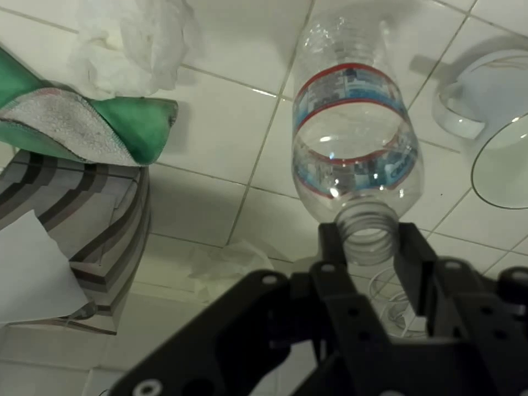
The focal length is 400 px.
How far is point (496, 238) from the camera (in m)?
0.494
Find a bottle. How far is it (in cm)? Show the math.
Location: (357, 155)
Opposite edges: (293, 154), (410, 121)
Span in pixels = √((410 − 293)² + (154 − 121)²) = 122 px
True span ≈ 5.8 cm
Distance from the camera = focal length × true span ÷ span in pixels = 400 × 5.8 ÷ 122 = 19.0 cm
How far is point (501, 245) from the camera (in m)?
0.503
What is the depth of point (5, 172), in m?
0.345
